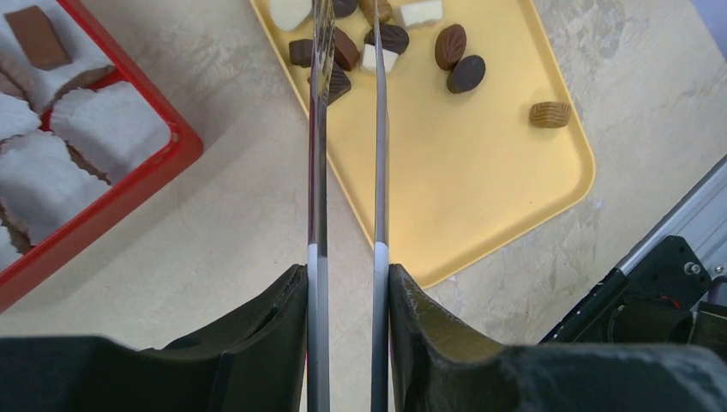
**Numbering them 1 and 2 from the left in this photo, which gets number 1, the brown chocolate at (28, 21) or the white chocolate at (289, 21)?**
the brown chocolate

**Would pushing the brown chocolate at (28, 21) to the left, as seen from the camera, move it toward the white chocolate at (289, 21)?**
no

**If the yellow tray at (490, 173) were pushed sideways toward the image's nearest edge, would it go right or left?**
right

